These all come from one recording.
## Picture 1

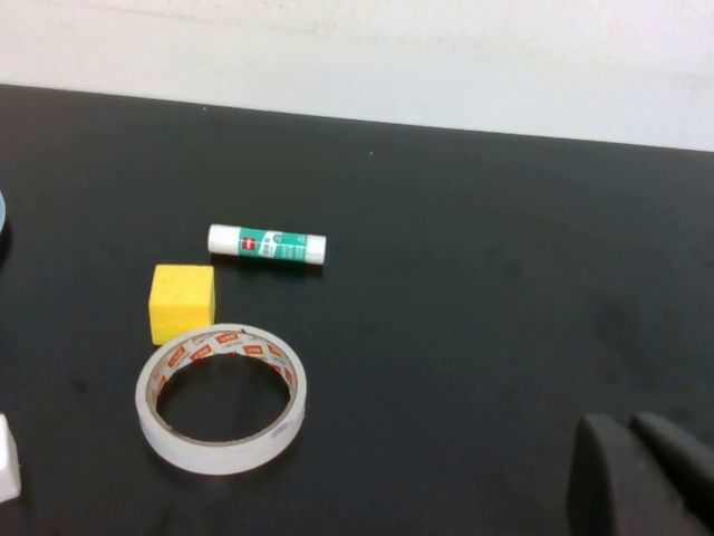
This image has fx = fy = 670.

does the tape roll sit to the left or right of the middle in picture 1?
left
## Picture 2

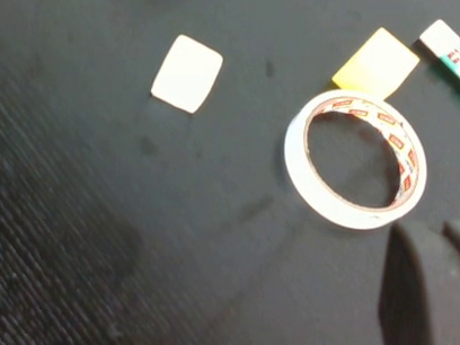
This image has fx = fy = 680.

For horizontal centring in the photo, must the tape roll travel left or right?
left
